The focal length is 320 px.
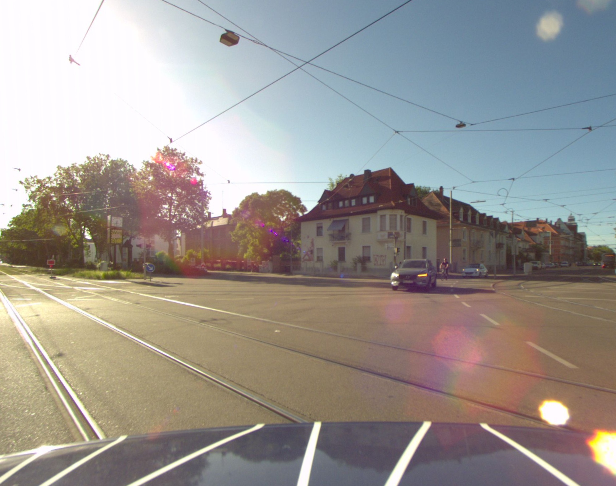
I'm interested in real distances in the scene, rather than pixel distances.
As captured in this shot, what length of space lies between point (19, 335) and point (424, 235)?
129 ft

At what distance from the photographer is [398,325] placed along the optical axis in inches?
318

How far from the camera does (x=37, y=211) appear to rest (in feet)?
217

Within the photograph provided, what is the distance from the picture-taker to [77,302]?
13240mm

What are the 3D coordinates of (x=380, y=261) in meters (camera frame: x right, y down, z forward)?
(8.34, 2.08, 36.13)

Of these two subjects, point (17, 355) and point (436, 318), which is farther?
point (436, 318)

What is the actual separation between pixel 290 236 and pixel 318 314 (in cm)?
3892

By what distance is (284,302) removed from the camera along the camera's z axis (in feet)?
41.8

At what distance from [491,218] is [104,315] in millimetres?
67455

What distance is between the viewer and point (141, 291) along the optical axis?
17626 mm

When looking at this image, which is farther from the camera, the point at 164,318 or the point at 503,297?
the point at 503,297

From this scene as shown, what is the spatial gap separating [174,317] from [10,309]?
6.66 m

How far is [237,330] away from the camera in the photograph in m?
7.85

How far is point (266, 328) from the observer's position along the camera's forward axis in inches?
313

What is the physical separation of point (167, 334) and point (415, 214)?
34.3m

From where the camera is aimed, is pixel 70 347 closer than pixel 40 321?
Yes

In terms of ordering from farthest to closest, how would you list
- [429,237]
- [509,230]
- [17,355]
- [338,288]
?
[509,230]
[429,237]
[338,288]
[17,355]

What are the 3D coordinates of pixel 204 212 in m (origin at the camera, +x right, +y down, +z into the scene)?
(-12.86, -3.82, 41.46)

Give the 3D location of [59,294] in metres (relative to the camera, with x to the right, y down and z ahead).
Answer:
(-12.20, 2.57, 16.32)

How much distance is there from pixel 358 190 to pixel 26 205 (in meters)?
62.0

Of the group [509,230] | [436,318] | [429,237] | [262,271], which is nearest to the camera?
[436,318]

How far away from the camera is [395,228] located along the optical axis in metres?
35.2

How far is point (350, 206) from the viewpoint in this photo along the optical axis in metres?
40.8
